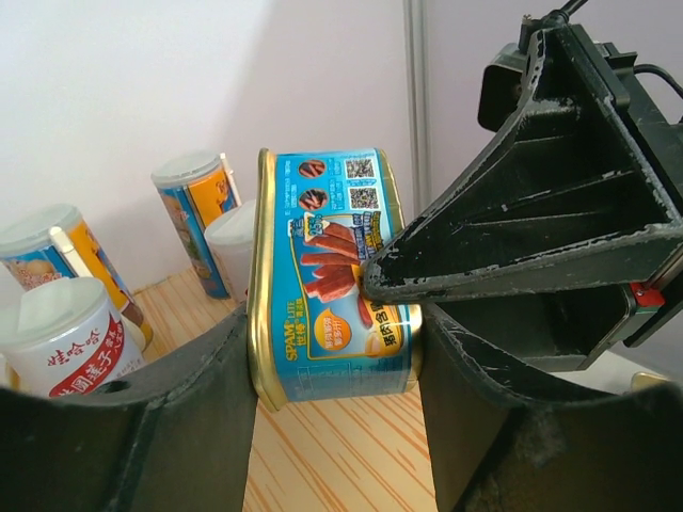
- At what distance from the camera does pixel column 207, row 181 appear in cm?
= 37.9
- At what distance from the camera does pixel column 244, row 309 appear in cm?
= 13.0
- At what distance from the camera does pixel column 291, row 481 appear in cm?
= 25.5
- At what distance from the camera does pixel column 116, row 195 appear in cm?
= 54.5
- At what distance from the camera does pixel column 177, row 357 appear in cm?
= 9.2
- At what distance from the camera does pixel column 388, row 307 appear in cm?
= 12.4
